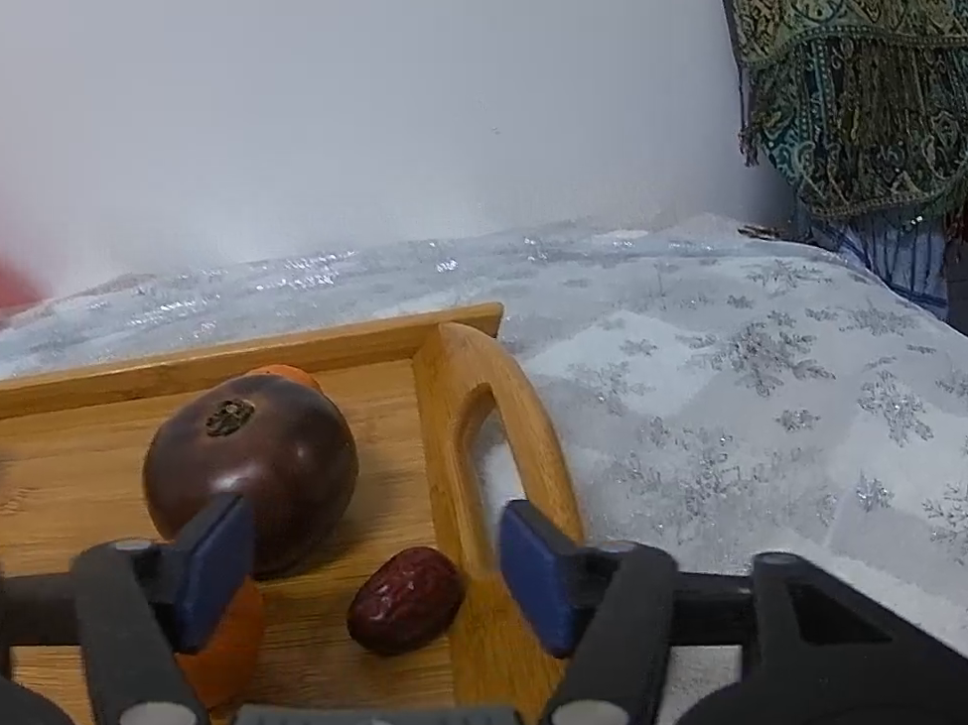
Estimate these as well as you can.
**Question:** For a two-finger grasp, how wide is the red date?
1. 6 cm 2. 3 cm
**Answer:** 2

**Question:** The red date — depth?
1. 35 cm 2. 71 cm 3. 18 cm 4. 9 cm
**Answer:** 3

